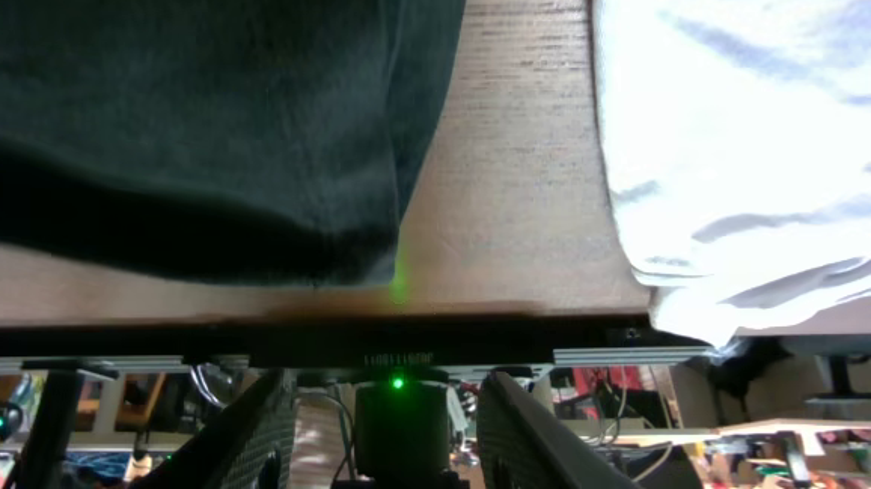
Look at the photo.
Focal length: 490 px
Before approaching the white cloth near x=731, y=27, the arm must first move 65mm right and 66mm up.
